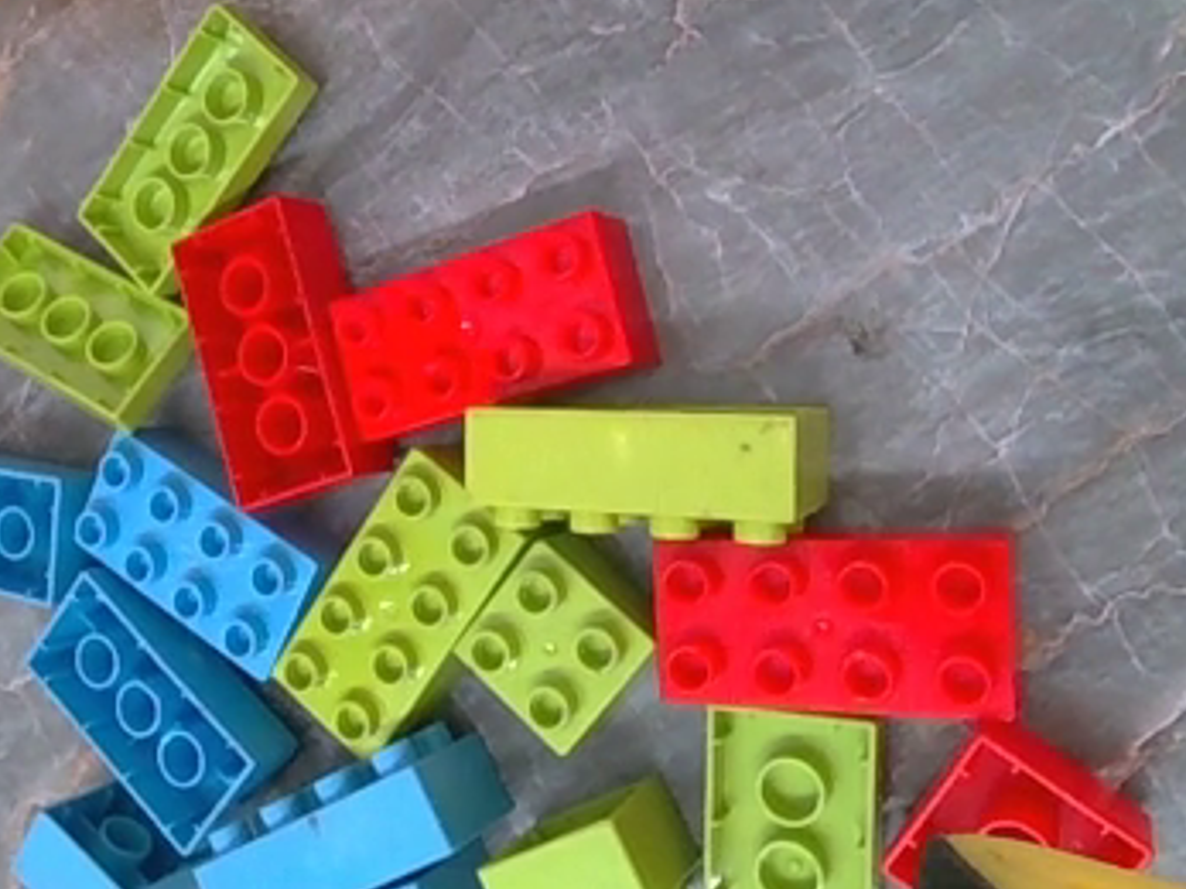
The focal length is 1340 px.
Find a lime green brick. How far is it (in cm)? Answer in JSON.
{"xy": [791, 829], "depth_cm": 25.5}
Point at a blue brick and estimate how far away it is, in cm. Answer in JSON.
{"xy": [401, 812], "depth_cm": 27.1}
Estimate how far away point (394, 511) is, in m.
0.279
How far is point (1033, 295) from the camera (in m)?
0.243
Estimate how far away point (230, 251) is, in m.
0.305
